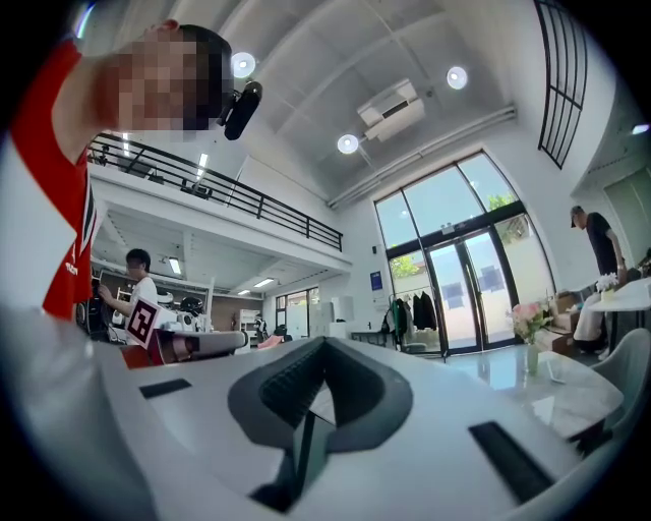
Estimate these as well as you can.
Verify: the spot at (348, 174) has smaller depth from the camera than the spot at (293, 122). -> no
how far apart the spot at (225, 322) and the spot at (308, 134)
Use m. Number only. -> 7.77
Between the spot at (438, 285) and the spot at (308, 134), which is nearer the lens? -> spot at (438, 285)
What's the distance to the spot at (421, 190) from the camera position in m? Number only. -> 3.65
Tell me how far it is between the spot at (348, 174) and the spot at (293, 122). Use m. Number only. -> 2.46
